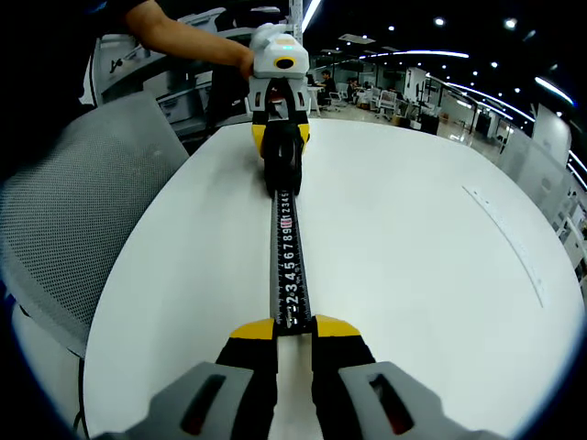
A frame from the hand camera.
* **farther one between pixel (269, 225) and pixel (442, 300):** pixel (269, 225)
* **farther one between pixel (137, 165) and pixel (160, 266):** pixel (137, 165)
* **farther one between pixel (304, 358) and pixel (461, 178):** pixel (461, 178)
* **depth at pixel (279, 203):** 21 cm
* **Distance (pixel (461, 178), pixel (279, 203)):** 43 cm
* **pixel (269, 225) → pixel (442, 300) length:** 19 cm
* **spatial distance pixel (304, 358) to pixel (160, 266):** 16 cm
